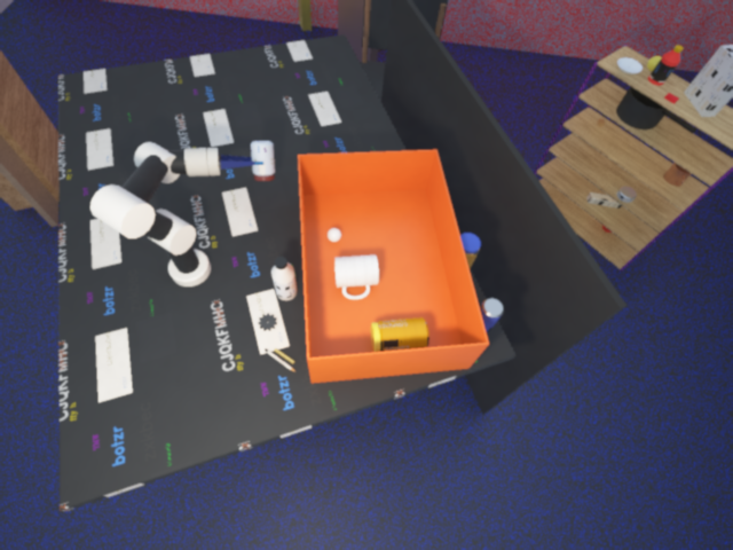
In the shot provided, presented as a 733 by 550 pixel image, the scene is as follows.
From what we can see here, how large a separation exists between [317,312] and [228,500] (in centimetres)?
107.9

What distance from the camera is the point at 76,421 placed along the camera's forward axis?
3.239 feet

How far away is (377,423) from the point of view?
6.313 ft

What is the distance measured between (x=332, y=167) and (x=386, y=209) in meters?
0.21

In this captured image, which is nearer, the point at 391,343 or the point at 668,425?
the point at 391,343

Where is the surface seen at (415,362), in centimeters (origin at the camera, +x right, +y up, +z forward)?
(11.4, -20.5, 101.5)

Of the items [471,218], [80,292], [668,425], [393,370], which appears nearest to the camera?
[393,370]

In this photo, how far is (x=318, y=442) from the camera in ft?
6.13

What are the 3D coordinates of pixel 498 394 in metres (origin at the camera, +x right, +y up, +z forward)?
(0.538, -0.486, 1.761)

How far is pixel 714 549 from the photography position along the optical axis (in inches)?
69.09

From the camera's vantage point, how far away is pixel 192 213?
129.9 cm

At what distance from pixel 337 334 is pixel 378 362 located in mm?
183

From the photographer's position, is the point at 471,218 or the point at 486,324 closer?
the point at 486,324

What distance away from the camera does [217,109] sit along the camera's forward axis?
1.53 metres

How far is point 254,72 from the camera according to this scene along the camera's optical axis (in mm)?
1648

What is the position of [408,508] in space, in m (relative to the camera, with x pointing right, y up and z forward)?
(0.170, -0.949, 1.763)

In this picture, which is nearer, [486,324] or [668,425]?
[486,324]

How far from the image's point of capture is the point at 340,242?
1.27m

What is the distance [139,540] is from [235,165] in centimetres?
148.5

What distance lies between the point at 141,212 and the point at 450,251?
751mm

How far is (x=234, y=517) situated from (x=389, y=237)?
129.0cm

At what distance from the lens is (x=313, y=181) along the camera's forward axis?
4.293ft

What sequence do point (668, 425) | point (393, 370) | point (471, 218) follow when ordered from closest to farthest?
point (393, 370)
point (471, 218)
point (668, 425)
